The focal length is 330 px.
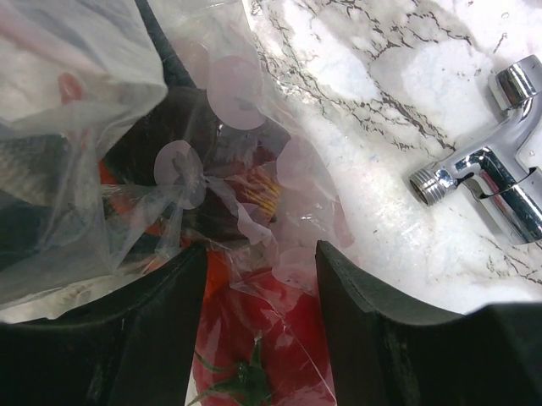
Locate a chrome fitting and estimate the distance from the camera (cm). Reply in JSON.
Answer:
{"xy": [483, 169], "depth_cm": 16.5}

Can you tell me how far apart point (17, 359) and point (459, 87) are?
20.9cm

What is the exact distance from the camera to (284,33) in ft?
0.623

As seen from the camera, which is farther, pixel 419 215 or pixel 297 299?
pixel 419 215

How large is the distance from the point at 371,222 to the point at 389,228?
11 mm

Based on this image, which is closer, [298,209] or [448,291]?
[298,209]

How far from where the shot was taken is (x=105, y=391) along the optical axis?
64 millimetres

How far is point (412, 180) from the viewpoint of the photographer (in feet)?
0.582

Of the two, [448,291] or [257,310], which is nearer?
[257,310]

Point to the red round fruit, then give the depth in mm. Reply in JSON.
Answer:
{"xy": [271, 338], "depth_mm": 132}

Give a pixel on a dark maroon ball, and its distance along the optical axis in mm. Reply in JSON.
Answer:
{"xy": [207, 216], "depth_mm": 145}

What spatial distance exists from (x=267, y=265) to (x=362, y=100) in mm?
108

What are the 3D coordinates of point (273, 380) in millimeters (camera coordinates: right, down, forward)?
(0, 70, 131)

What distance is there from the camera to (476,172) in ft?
0.548

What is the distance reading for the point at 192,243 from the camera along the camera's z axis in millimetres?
144

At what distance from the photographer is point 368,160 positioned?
19.0cm

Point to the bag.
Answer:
[237,101]

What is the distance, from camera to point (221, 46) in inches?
7.57

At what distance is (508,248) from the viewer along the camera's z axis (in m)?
0.184

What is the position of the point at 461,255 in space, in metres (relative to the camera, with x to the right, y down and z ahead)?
(0.107, 0.029, 0.188)

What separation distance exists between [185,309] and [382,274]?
0.415 ft
